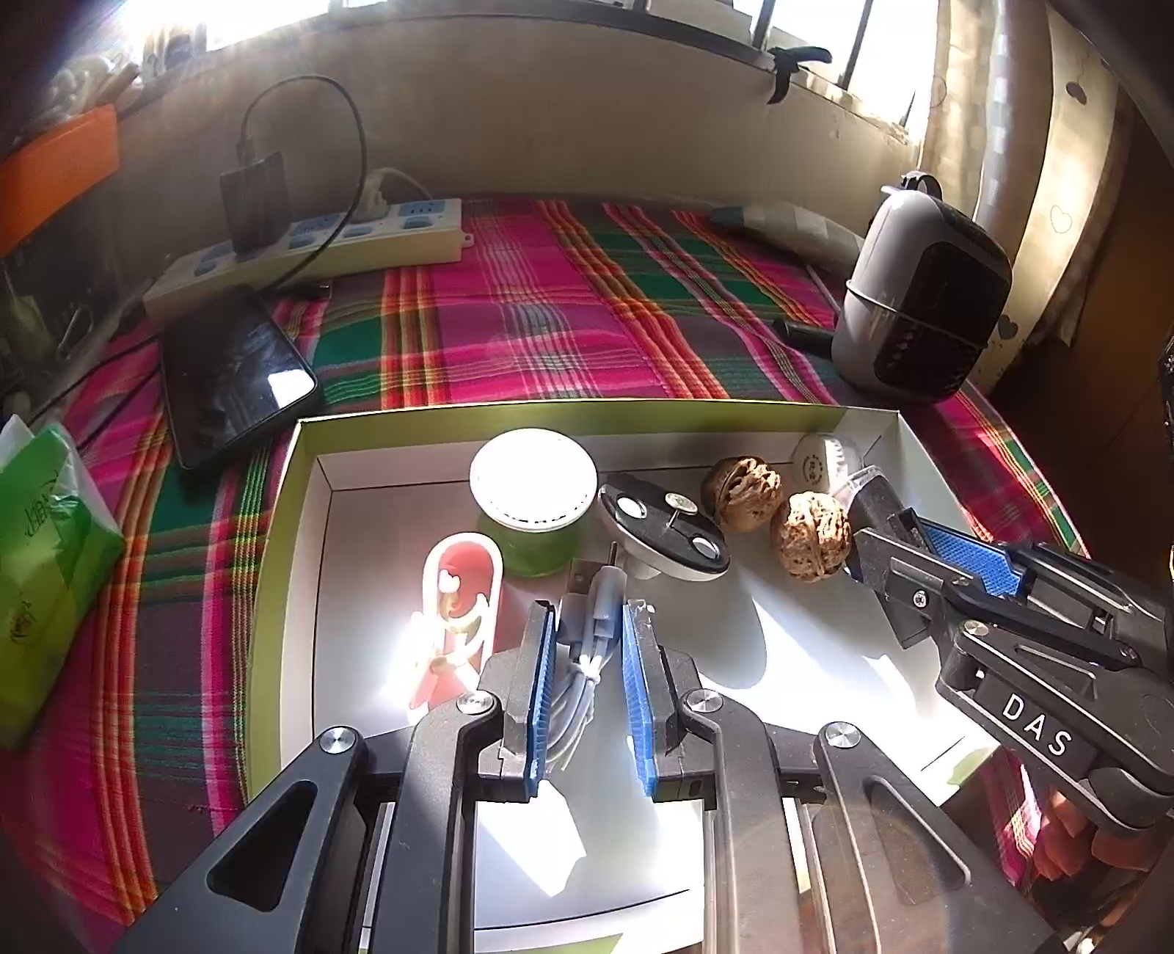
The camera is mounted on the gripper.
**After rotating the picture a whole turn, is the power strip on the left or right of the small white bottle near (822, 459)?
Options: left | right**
left

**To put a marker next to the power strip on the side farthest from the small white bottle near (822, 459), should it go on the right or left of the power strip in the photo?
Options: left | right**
left

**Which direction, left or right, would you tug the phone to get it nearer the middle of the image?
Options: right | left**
right

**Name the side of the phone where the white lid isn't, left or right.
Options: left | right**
left

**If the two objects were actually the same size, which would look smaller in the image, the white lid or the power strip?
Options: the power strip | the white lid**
the power strip

